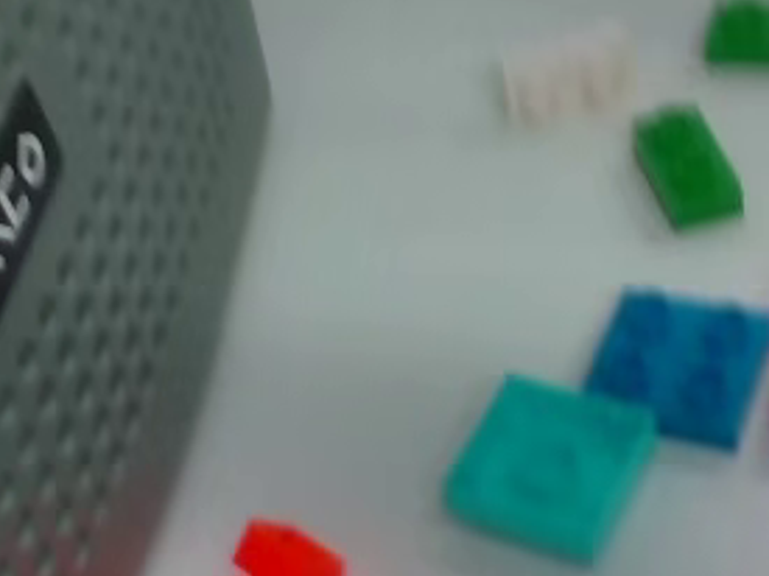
For a two-finger grasp, how wide is the block at (549, 471)? Roughly is fine.
Answer: 3 centimeters
distance camera the block at (549, 471)
Roughly is fine.
Answer: 33 centimeters
